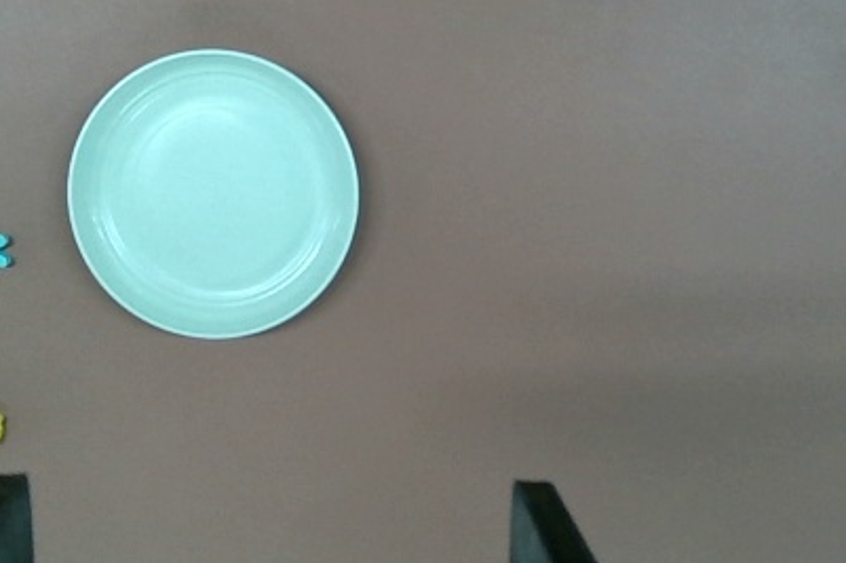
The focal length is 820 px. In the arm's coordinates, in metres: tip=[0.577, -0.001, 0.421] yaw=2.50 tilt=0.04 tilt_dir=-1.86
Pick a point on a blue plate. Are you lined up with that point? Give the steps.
Blue plate: pixel (212, 167)
Spot straight below the gripper: (318, 238)
Offset right in the image ≈ -0.074 m
Offset up in the image ≈ 0.051 m
Image right, in the arm's axes = (cos(yaw), sin(yaw)) = (cos(2.50), sin(2.50)) = (-0.801, 0.598)
Image up, in the arm's axes = (-sin(yaw), cos(yaw)) = (-0.598, -0.801)
Move = offset right × image right + offset up × image up = -0.074 × (-0.801, 0.598) + 0.051 × (-0.598, -0.801) = (0.029, -0.085) m
Target = tip + move = (0.577, -0.001) + (0.029, -0.085) = (0.606, -0.086) m
Distance to move = √(0.029² + (-0.085)²) = 0.090 m
Lined up (within 0.02 m)? 0.090 ≥ 0.02, so no
